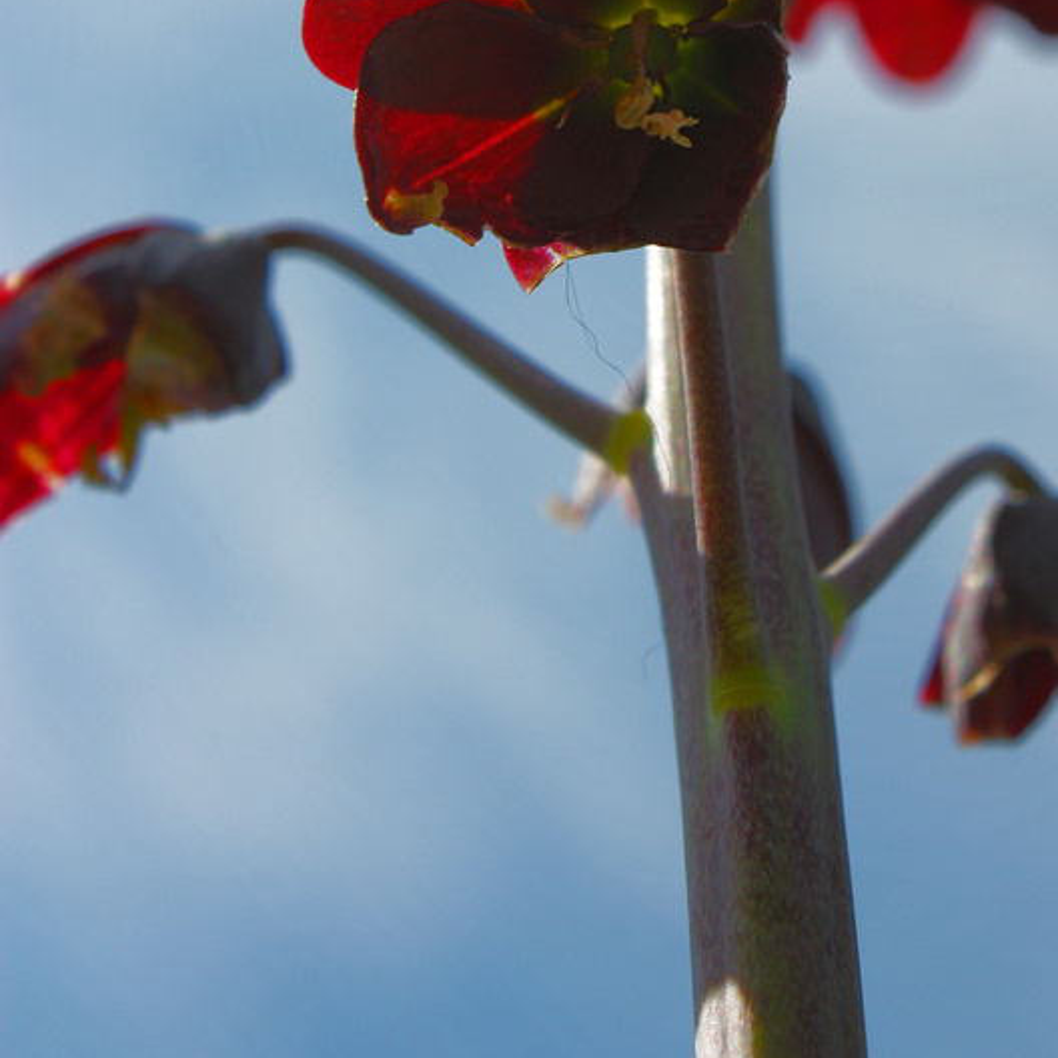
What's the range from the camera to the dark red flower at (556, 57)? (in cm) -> 16.8 cm
